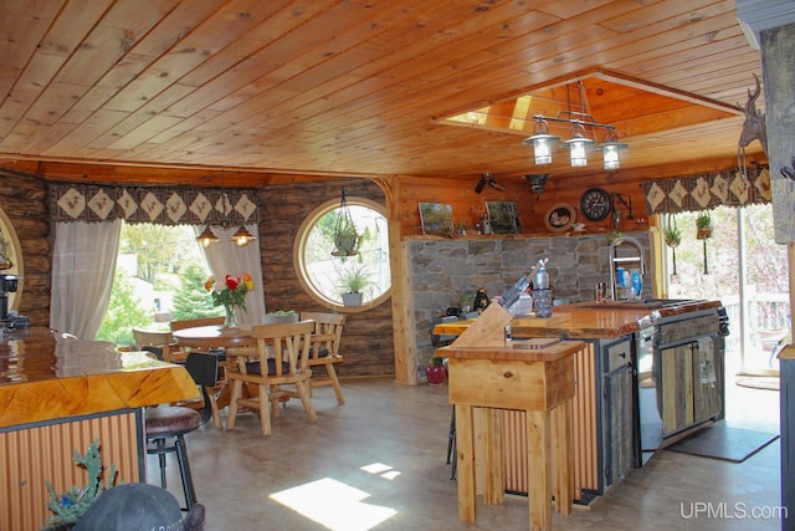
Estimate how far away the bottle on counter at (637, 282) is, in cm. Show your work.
Endpoints: (637, 269), (637, 299)
Physical size ≈ 22.0 cm
Apparent size = 299 - 269 = 30 px
Focal length ≈ 680 px
Depth = focal length · physical size / apparent size = 680 · 22.0 / 30 = 498.7 cm
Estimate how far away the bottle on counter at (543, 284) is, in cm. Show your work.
Endpoints: (539, 260), (544, 318)
Physical size ≈ 33.5 cm
Apparent size = √((544 - 539)² + (318 - 260)²) = 58 px
Depth = focal length · physical size / apparent size = 680 · 33.5 / 58 = 392.8 cm
